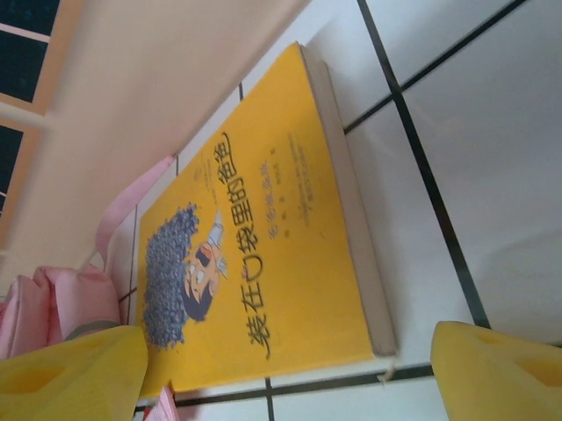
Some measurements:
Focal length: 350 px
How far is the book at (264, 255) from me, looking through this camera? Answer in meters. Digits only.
0.158
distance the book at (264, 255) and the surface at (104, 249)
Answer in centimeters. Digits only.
34.8
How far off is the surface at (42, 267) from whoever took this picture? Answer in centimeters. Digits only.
39.2
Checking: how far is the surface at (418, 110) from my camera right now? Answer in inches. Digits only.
5.1
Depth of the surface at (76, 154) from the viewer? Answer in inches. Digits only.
13.7
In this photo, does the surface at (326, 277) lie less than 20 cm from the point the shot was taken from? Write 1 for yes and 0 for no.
1
